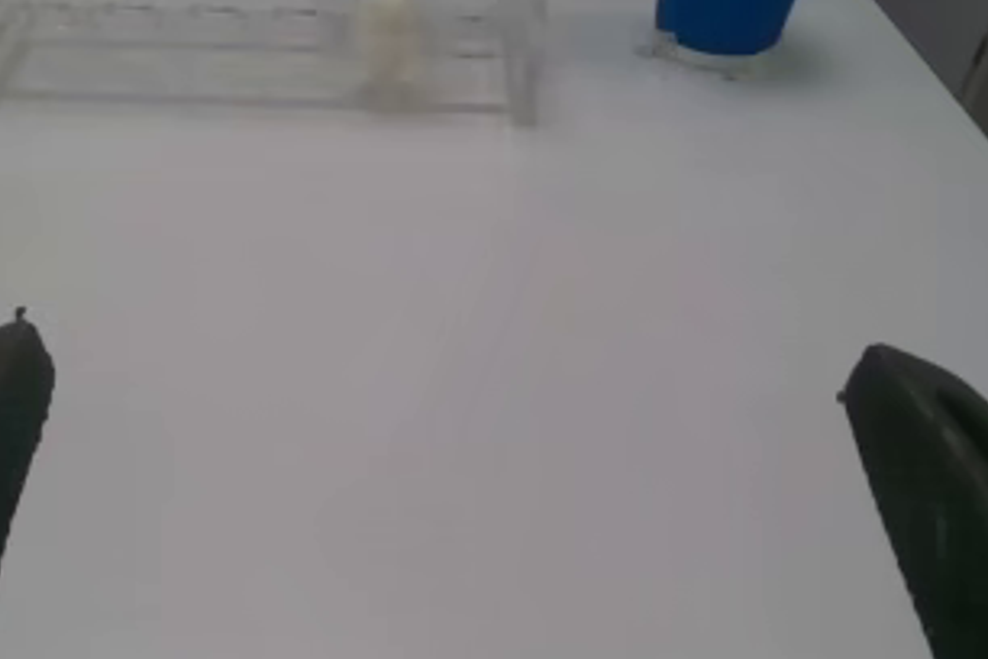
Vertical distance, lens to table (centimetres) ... 22.5
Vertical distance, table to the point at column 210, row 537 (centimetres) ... 0.0
